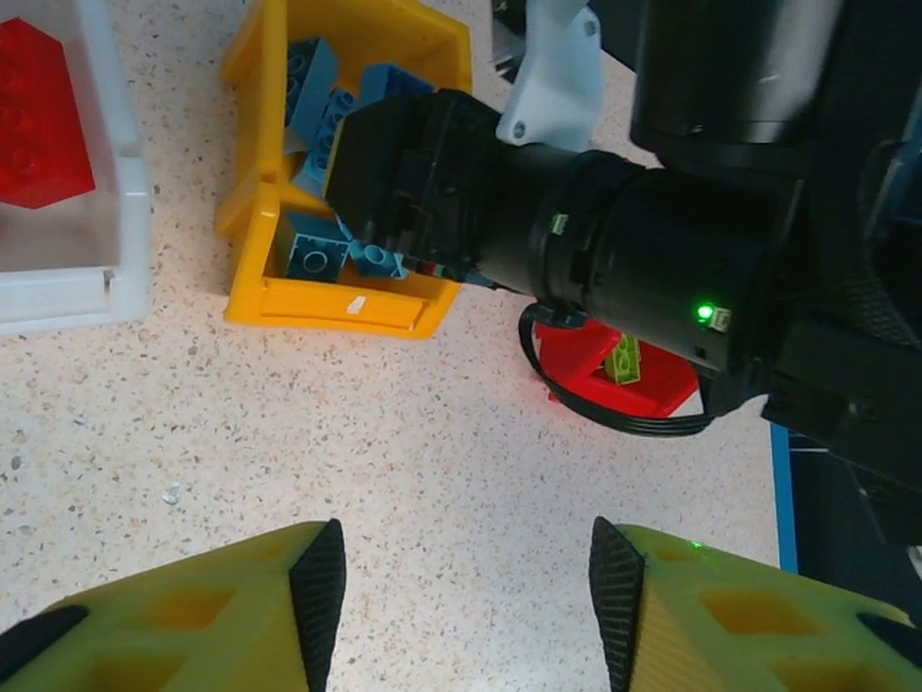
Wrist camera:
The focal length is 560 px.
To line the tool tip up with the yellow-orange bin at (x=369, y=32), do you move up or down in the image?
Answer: To point right at the yellow-orange bin, the image-frame shift for the gripper is up.
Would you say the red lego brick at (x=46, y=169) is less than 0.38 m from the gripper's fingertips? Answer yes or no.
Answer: yes
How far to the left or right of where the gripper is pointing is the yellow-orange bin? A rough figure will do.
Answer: Lining my fingers up with the yellow-orange bin takes a sideways move of 0.06 m to the left.
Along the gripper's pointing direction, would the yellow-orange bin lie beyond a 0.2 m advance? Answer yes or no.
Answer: yes
